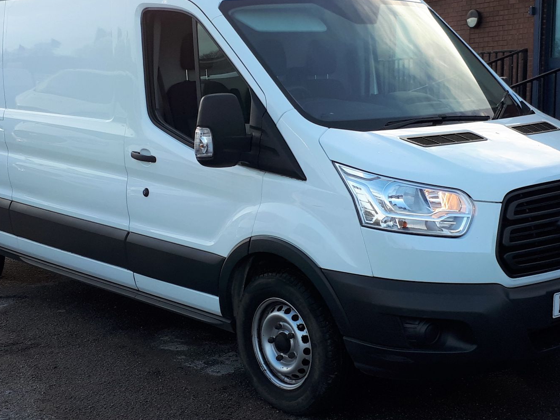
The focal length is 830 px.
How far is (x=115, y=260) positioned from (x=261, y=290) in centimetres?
128

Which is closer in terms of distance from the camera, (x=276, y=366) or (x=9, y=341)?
(x=276, y=366)

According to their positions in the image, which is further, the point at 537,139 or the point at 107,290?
the point at 107,290

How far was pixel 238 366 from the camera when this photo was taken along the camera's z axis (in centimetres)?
474

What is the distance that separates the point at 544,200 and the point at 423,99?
0.93m

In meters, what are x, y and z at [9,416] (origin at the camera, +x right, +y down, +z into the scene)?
(-1.33, 1.02, 4.10)

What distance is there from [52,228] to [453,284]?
9.70ft

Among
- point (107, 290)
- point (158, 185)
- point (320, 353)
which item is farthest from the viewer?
point (107, 290)

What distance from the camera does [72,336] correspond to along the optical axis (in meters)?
5.36

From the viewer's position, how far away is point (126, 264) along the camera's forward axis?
4.89 metres

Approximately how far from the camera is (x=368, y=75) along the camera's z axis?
4.25 m

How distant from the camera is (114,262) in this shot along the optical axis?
4.98 m

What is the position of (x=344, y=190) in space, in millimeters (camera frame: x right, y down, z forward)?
(280, -85, 3582)

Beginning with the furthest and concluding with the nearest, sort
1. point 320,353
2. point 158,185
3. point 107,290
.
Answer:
point 107,290
point 158,185
point 320,353

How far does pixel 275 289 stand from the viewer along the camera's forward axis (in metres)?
3.97

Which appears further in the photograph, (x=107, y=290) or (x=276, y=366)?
(x=107, y=290)

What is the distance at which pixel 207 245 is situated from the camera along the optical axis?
4.32 metres

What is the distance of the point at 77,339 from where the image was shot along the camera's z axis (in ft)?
17.3

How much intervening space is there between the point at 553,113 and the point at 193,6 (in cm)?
962

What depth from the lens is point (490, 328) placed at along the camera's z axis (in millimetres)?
3489

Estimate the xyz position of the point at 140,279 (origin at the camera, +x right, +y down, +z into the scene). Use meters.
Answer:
(-0.81, 0.40, 4.82)

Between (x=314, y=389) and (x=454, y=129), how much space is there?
1403 mm

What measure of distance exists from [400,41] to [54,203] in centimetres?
248
